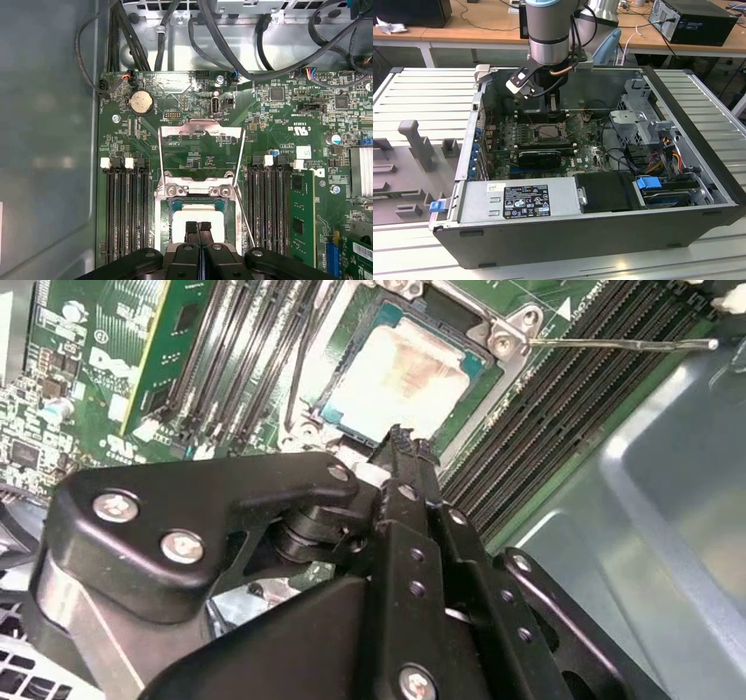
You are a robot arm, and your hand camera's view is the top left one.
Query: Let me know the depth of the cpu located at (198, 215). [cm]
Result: 19.2 cm.
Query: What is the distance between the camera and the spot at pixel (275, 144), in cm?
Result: 20.6 cm.
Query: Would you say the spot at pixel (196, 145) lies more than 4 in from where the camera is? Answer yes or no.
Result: Yes.
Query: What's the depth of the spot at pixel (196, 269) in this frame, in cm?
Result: 8.8 cm.
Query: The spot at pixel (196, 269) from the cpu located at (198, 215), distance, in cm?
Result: 10.5 cm.
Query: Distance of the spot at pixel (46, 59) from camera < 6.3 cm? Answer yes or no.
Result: No.
